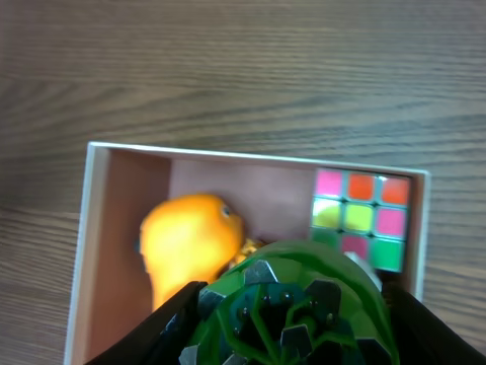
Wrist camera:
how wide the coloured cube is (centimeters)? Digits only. 1.6
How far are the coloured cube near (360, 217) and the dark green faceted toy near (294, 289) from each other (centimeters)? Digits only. 12.3
